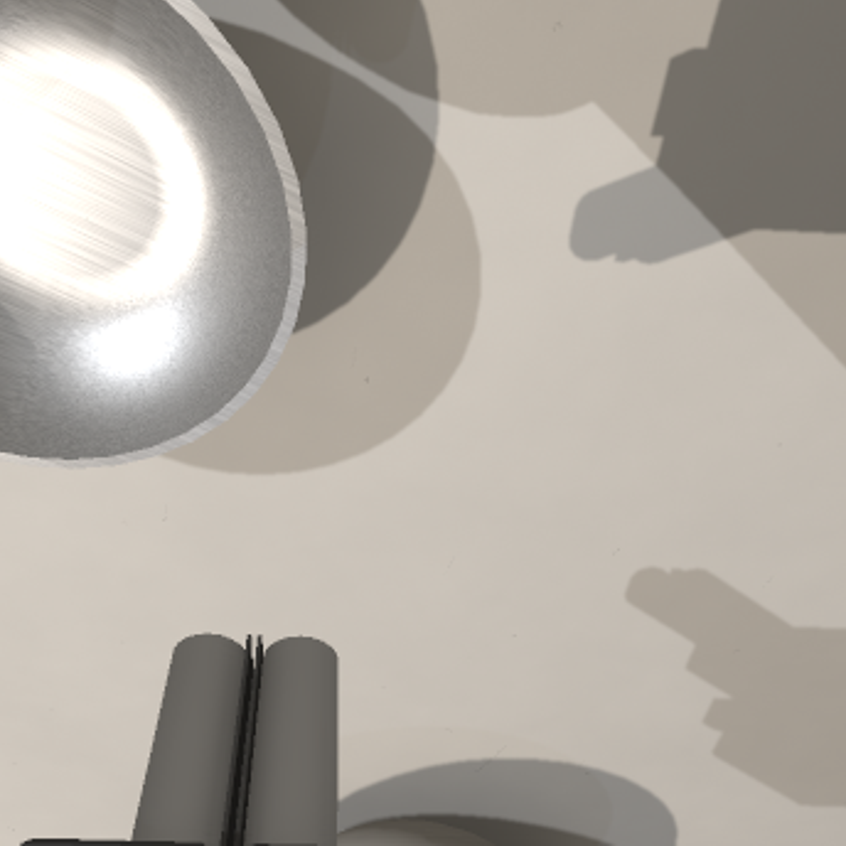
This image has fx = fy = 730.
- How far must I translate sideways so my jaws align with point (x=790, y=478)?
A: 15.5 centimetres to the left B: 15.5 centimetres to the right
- B
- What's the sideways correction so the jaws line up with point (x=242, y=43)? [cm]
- 0.8 centimetres to the left
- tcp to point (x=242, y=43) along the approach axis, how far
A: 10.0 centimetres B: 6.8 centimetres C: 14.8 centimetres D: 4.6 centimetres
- A
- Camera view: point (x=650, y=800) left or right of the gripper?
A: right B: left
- A
